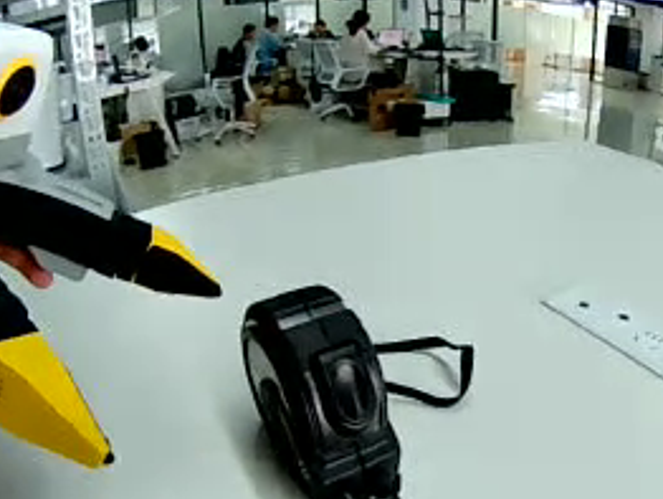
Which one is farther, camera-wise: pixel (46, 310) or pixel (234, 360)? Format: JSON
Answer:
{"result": "pixel (46, 310)"}
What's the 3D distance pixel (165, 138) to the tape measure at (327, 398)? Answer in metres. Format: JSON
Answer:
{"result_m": 4.459}
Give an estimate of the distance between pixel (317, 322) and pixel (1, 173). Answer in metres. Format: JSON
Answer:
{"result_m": 0.163}
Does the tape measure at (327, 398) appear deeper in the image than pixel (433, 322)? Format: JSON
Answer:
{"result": false}
